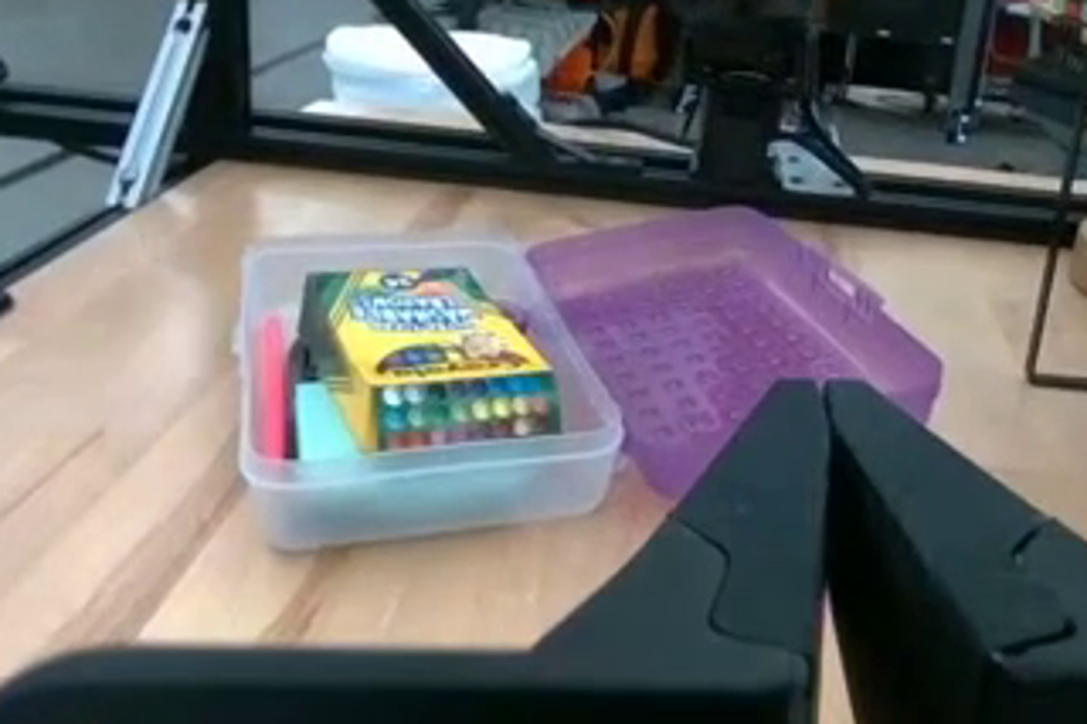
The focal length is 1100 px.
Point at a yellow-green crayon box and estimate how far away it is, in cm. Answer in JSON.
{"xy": [436, 375], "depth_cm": 39.8}
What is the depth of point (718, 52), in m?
0.719
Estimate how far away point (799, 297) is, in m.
0.539
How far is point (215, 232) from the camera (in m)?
0.621
